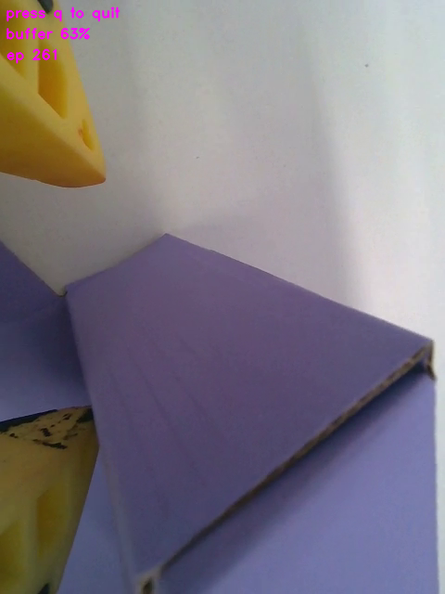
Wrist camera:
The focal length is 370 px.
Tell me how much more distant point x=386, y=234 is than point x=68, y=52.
Roughly 4.1 inches farther from the camera.

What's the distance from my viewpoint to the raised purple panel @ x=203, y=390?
Close to 2.1 inches.

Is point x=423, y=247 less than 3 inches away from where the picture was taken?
Nope

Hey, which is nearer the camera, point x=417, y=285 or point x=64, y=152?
Point x=64, y=152 sits closer.

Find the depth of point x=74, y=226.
Point x=74, y=226 sits about 4.6 inches away.

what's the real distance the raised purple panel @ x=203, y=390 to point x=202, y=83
The distance is about 4.3 inches.

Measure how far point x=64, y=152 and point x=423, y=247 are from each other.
That's roughly 7.1 inches.

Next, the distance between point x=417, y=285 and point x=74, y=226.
That's roughly 6.9 inches.

